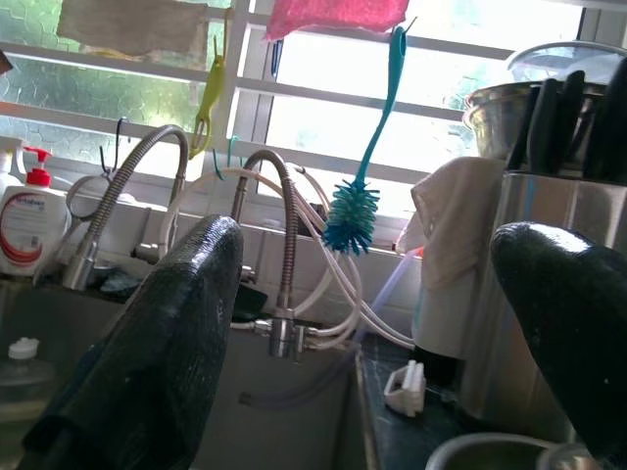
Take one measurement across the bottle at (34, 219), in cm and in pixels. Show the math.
Real size ≈ 18.8 cm
Edge pixels: (34, 148), (34, 271)
Size in the image = 271 - 148 = 123 px
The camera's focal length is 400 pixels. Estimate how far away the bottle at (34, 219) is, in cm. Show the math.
Distance = focal length × real size / size in the image = 400 × 18.8 / 123 = 61.1 cm
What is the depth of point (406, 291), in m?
0.541
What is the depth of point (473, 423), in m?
0.331
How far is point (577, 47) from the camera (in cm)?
51.0
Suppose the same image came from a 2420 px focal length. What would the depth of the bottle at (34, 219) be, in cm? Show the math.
Distance = focal length × real size / size in the image = 2420 × 18.8 / 123 = 369.9 cm
